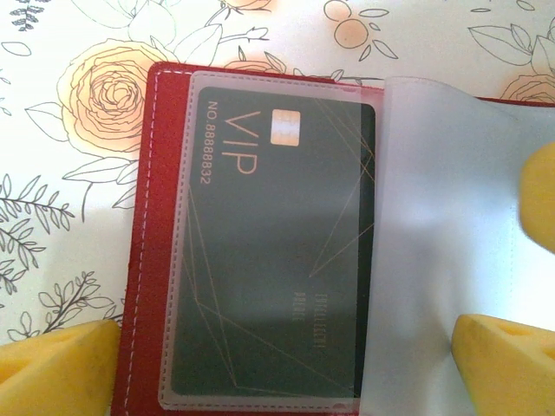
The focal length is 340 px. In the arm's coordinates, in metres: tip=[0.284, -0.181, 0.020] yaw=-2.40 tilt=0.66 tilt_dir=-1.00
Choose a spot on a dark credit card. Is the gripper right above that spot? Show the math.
Dark credit card: at (269, 251)
Where the gripper would land: (286, 332)
Offset right in the picture ≈ -0.005 m
Offset up in the picture ≈ 0.022 m
Picture right, in the arm's axes = (cos(yaw), sin(yaw)) = (cos(-2.40), sin(-2.40)) = (-0.737, -0.675)
Picture up, in the arm's axes = (-sin(yaw), cos(yaw)) = (0.675, -0.737)
Move = offset right × picture right + offset up × picture up = -0.005 × (-0.737, -0.675) + 0.022 × (0.675, -0.737) = (0.019, -0.013) m
Goal = tip + move = (0.284, -0.181) + (0.019, -0.013) = (0.303, -0.194) m
Distance to move = √(0.019² + (-0.013)²) = 0.023 m
Lined up (within 0.02 m)? 0.023 ≥ 0.02, so no
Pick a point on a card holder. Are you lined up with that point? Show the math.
Card holder: at (143, 260)
Where the gripper would land: (286, 332)
Offset right in the picture ≈ -0.040 m
Offset up in the picture ≈ 0.020 m
Picture right, in the arm's axes = (cos(yaw), sin(yaw)) = (cos(-2.40), sin(-2.40)) = (-0.737, -0.675)
Picture up, in the arm's axes = (-sin(yaw), cos(yaw)) = (0.675, -0.737)
Move = offset right × picture right + offset up × picture up = -0.040 × (-0.737, -0.675) + 0.020 × (0.675, -0.737) = (0.043, 0.012) m
Goal = tip + move = (0.284, -0.181) + (0.043, 0.012) = (0.327, -0.169) m
Distance to move = √(0.043² + 0.012²) = 0.045 m
Lined up (within 0.02 m)? 0.045 ≥ 0.02, so no
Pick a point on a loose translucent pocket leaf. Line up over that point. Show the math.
Loose translucent pocket leaf: at (451, 217)
Where the gripper would land: (286, 332)
Offset right in the picture ≈ 0.047 m
Offset up in the picture ≈ 0.032 m
Picture right, in the arm's axes = (cos(yaw), sin(yaw)) = (cos(-2.40), sin(-2.40)) = (-0.737, -0.675)
Picture up, in the arm's axes = (-sin(yaw), cos(yaw)) = (0.675, -0.737)
Move = offset right × picture right + offset up × picture up = 0.047 × (-0.737, -0.675) + 0.032 × (0.675, -0.737) = (-0.013, -0.055) m
Goal = tip + move = (0.284, -0.181) + (-0.013, -0.055) = (0.271, -0.236) m
Distance to move = √((-0.013)² + (-0.055)²) = 0.057 m
Lined up before the move (within 0.02 m)? 0.057 ≥ 0.02, so no
